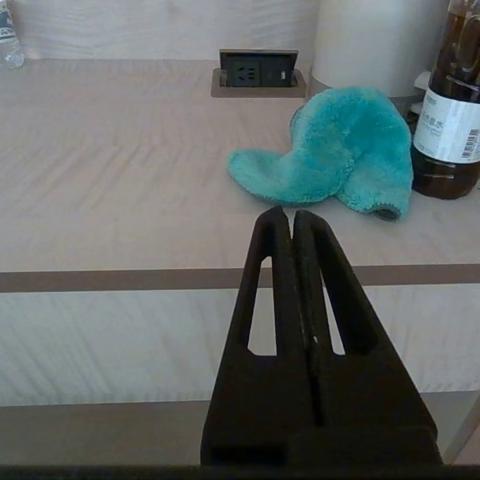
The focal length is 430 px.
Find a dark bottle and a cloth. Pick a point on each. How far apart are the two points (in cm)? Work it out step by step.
Dark bottle: pixel (459, 113), depth ~ 33.3 cm
Cloth: pixel (329, 154), depth ~ 36.8 cm
Offset across the image ~ 10.0 cm
Depth offset = 36.8 - 33.3 = 3.5 cm
Distance = sqrt(offset across the image**2 + depth offset**2) = sqrt(10.0**2 + 3.5**2) = 10.6 cm
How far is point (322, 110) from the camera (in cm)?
36.9
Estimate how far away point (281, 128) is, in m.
0.511
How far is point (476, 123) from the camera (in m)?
0.334
